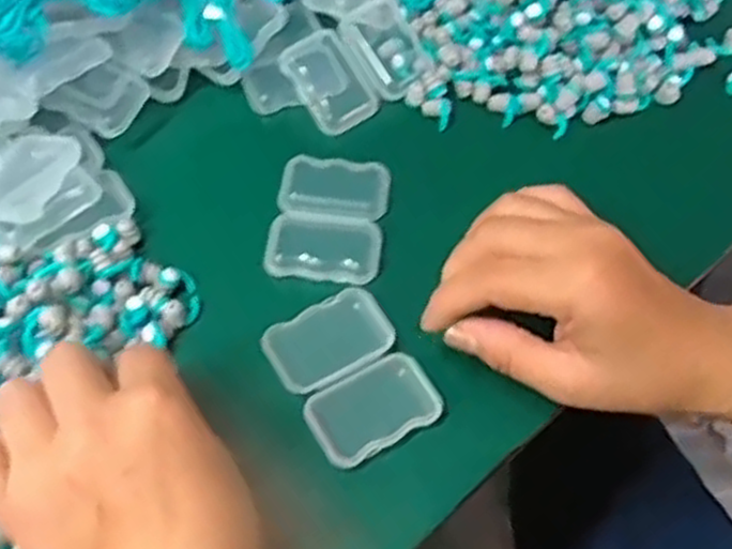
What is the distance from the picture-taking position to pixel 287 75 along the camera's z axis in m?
0.462

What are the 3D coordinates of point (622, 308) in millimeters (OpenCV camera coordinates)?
(97, 13, 316)

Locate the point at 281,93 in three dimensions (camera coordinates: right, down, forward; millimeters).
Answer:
(-47, -101, 467)

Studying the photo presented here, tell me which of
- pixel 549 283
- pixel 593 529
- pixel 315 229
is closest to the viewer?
pixel 549 283

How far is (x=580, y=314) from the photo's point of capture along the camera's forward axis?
0.316 metres

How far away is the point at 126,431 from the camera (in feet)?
0.893

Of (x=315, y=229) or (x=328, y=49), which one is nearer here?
(x=315, y=229)

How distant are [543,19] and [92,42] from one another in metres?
0.239

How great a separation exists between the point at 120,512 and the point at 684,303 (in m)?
0.234

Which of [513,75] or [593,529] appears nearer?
[513,75]

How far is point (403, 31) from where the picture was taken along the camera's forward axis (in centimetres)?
48.5

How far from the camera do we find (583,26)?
0.464 m

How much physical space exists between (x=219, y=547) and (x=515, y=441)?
0.160m

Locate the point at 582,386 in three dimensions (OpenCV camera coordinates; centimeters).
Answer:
(8.7, 4.5, 33.2)

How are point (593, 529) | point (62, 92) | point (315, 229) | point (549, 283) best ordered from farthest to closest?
point (593, 529)
point (62, 92)
point (315, 229)
point (549, 283)

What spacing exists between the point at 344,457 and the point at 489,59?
0.248 metres

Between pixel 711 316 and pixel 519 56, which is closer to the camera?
pixel 711 316

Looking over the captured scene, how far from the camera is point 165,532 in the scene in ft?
0.879

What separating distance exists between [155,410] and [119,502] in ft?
0.107

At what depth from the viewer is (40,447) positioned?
27.7 centimetres

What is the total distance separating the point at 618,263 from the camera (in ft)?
1.061

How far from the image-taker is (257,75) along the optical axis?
47.6 centimetres

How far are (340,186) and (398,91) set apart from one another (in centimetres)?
7.2
